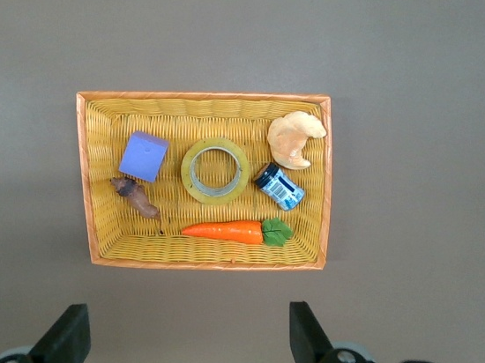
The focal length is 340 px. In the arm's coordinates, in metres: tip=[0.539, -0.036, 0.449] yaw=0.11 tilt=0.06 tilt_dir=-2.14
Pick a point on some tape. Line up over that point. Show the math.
Tape: at (207, 195)
Where the gripper would land: (214, 176)
Gap right in the picture ≈ -0.010 m
Gap up in the picture ≈ -0.026 m
Picture right, in the arm's axes = (cos(yaw), sin(yaw)) = (cos(0.11), sin(0.11)) = (0.994, 0.110)
Picture up, in the arm's axes = (-sin(yaw), cos(yaw)) = (-0.110, 0.994)
Move = gap right · picture right + gap up · picture up = -0.010 · (0.994, 0.110) + (-0.026) · (-0.110, 0.994) = (-0.007, -0.027) m
Target = tip + move = (0.539, -0.036) + (-0.007, -0.027) = (0.532, -0.063) m
Distance to move = √((-0.007)² + (-0.027)²) = 0.028 m
Lined up before moving (within 0.02 m)? 0.028 ≥ 0.02, so no
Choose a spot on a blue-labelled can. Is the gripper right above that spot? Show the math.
Blue-labelled can: at (270, 180)
Where the gripper would land: (214, 176)
Gap right in the picture ≈ 0.092 m
Gap up in the picture ≈ -0.001 m
Picture right, in the arm's axes = (cos(yaw), sin(yaw)) = (cos(0.11), sin(0.11)) = (0.994, 0.110)
Picture up, in the arm's axes = (-sin(yaw), cos(yaw)) = (-0.110, 0.994)
Move = gap right · picture right + gap up · picture up = 0.092 · (0.994, 0.110) + (-0.001) · (-0.110, 0.994) = (0.092, 0.009) m
Target = tip + move = (0.539, -0.036) + (0.092, 0.009) = (0.631, -0.027) m
Distance to move = √(0.092² + 0.009²) = 0.092 m
Lined up (within 0.02 m)? 0.092 ≥ 0.02, so no
